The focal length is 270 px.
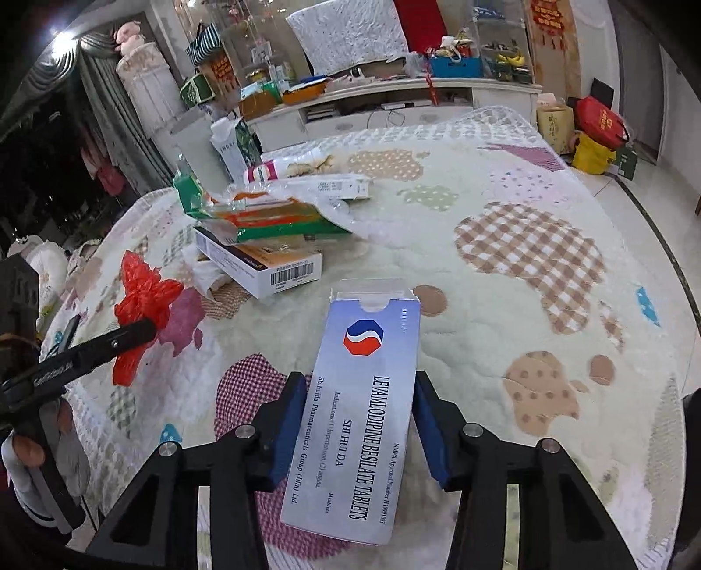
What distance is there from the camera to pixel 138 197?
175.7 cm

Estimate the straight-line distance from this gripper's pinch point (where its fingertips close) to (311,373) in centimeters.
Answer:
4.2

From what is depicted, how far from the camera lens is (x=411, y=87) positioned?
114.4cm

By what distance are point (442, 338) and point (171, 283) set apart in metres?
0.210

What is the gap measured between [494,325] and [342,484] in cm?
12.3

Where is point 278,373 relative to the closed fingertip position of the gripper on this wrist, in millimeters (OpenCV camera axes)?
(-49, 3, 37)

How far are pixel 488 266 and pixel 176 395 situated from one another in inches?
10.21

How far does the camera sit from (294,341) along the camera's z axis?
0.179 m

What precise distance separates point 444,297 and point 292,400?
118 mm

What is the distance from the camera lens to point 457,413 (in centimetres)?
8.5

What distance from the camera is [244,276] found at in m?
0.171

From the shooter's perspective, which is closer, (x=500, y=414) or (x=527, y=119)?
(x=500, y=414)

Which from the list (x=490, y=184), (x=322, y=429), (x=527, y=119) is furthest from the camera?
(x=527, y=119)

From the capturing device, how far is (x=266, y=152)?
5.601 feet

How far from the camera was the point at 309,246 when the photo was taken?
0.626ft

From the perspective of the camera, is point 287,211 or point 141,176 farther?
point 141,176

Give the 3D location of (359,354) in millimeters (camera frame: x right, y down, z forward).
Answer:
(3, 18, 114)

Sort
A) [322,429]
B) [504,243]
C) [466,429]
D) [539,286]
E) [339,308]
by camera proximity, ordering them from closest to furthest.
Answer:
1. [466,429]
2. [322,429]
3. [339,308]
4. [539,286]
5. [504,243]

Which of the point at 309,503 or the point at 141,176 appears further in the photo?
the point at 141,176

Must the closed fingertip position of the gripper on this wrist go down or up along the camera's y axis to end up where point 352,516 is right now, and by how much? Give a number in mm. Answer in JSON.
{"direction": "down", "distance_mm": 41}

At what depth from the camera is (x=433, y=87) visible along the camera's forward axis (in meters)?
1.081

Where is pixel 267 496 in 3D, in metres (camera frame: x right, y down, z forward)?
(-0.047, 0.102, 0.118)

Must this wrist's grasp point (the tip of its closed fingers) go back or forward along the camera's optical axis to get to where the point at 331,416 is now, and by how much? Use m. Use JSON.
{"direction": "back", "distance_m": 0.027}

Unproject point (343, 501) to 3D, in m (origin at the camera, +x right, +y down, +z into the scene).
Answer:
(-0.004, 0.073, 0.085)

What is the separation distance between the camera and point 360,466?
0.091 metres

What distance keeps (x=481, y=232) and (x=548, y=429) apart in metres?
0.157

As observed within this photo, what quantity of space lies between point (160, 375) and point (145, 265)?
10.2 centimetres
